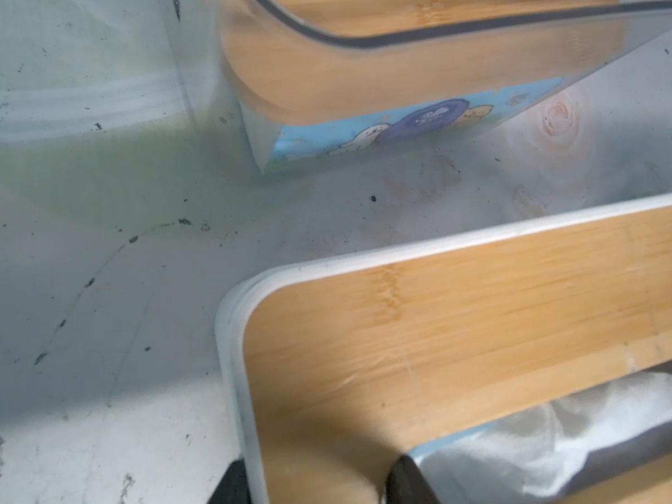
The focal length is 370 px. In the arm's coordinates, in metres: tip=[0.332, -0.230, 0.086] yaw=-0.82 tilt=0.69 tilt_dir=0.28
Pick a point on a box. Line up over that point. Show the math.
Box: pixel (493, 310)
Going straight down, the gripper lands at: (322, 463)
Error right in the image ≈ 0.040 m
Error up in the image ≈ 0.036 m
Image right, in the arm's axes = (cos(yaw), sin(yaw)) = (cos(-0.82), sin(-0.82)) = (0.682, -0.731)
Image up, in the arm's axes = (-sin(yaw), cos(yaw)) = (0.731, 0.682)
Move = error right * image right + error up * image up = 0.040 * (0.682, -0.731) + 0.036 * (0.731, 0.682) = (0.054, -0.005) m
Goal = tip + move = (0.332, -0.230) + (0.054, -0.005) = (0.386, -0.235) m
Length of the move = sqrt(0.054^2 + (-0.005)^2) = 0.054 m
Lined up before the move (within 0.02 m)? 0.054 >= 0.02, so no
